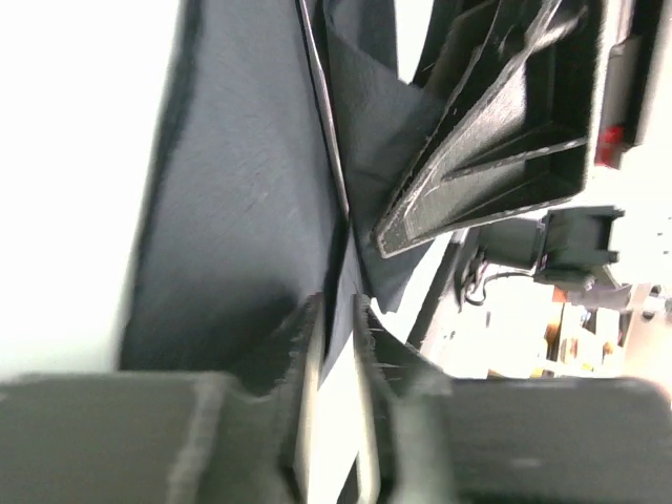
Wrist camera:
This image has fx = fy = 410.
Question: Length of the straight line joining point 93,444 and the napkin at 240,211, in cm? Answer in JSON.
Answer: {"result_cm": 9.1}

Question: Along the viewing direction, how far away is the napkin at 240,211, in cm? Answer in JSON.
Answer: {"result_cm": 11.7}

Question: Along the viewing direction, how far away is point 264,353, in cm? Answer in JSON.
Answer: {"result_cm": 9.3}

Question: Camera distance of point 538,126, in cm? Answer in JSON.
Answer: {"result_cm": 14.8}

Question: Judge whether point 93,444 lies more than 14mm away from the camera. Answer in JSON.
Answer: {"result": true}

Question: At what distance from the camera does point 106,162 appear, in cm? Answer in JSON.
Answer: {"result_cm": 8.0}

